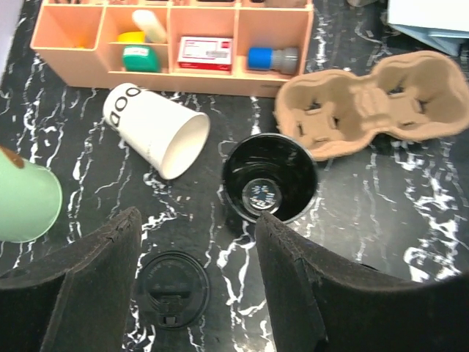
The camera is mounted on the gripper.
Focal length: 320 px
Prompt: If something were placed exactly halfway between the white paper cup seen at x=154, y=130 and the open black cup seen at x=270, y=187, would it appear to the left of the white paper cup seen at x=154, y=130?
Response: no

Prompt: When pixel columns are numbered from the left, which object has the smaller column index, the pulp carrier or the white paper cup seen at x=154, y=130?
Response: the white paper cup

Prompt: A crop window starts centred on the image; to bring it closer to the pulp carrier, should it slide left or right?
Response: right

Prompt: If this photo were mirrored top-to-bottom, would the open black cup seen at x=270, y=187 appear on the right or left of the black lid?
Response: right

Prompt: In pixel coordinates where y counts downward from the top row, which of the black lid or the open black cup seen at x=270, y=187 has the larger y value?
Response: the black lid

